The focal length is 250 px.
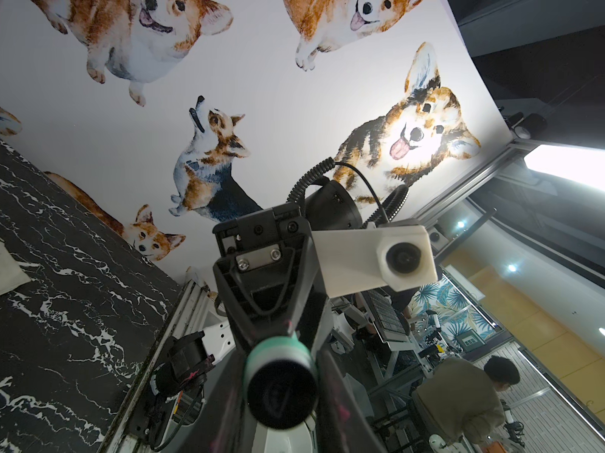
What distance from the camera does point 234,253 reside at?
176 millimetres

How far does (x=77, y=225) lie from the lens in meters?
0.561

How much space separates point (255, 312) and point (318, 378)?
47 millimetres

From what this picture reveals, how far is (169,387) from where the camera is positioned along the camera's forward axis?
0.454 meters

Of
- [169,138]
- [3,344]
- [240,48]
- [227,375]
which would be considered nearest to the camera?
[227,375]

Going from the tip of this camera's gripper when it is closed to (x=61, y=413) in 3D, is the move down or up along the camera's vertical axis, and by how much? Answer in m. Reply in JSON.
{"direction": "down", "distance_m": 0.220}

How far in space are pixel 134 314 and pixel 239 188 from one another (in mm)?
371

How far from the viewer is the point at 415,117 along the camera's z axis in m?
0.620

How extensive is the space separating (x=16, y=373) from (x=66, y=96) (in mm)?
552

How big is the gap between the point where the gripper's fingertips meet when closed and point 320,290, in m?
0.080

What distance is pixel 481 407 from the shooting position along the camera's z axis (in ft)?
5.649

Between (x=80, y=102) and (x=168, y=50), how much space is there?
24.9cm

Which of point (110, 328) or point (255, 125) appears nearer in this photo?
point (110, 328)

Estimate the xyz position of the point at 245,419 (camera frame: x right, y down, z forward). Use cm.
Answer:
(-1.9, 6.0, 8.5)

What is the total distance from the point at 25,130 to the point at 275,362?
2.890ft

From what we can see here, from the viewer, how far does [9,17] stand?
48.8cm

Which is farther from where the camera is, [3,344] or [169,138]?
[169,138]

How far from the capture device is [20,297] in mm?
399

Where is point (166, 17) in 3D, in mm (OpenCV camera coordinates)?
(-295, -423, 516)

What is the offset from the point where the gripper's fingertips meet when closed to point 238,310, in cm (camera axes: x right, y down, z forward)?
(-2.4, -1.1, 2.3)

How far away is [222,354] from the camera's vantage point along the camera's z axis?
0.471 m

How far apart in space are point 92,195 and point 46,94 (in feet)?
0.786

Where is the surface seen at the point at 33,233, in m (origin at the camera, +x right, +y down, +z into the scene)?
(-0.546, 0.014, 0.472)

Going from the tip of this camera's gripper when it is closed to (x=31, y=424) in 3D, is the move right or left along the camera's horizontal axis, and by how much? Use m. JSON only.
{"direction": "left", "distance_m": 0.375}

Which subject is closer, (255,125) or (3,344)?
(3,344)

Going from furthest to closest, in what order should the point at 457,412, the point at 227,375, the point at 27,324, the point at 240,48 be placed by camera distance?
the point at 457,412, the point at 240,48, the point at 27,324, the point at 227,375

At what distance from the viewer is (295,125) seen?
0.615 metres
